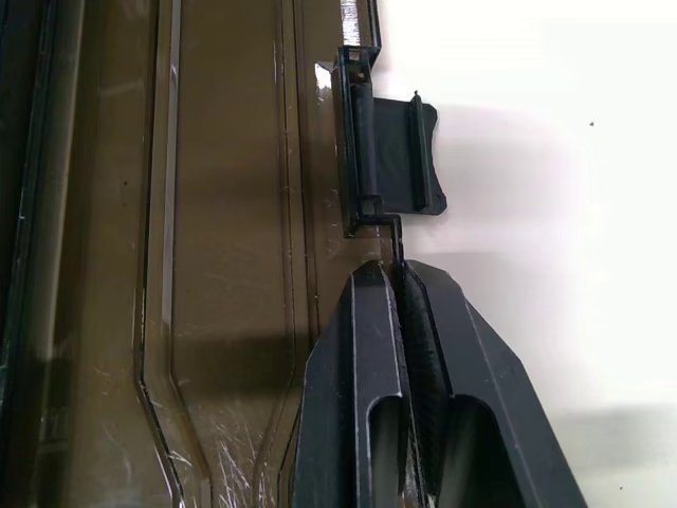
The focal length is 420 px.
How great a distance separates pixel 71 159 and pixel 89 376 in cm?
5.4

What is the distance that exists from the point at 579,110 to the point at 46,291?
163mm

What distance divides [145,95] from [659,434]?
0.535 ft

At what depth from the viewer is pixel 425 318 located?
7.1cm

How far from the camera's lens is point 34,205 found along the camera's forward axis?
3.93 inches

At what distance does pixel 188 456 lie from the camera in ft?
0.286

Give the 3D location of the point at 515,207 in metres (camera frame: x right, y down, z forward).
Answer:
(0.054, -0.013, 0.122)

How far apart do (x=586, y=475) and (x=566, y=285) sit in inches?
1.92

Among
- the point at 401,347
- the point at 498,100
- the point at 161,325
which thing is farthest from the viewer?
the point at 498,100

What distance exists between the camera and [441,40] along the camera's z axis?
133mm

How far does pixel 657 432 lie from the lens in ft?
0.357

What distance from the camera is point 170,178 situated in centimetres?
10.5

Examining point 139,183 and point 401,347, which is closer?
point 401,347

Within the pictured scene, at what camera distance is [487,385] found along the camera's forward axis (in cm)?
6.1

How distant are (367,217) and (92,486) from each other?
0.272 ft

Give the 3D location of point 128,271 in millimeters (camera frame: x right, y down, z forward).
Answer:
(-48, 4, 98)

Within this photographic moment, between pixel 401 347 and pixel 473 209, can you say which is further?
pixel 473 209

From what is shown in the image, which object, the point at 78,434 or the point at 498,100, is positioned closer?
the point at 78,434

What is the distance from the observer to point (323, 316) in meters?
0.100

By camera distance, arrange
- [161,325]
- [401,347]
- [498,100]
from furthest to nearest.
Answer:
[498,100] > [161,325] > [401,347]

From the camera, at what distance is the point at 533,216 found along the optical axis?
0.122 meters

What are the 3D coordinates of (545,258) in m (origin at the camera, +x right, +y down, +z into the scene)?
(0.061, 0.001, 0.119)

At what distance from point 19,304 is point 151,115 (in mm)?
56
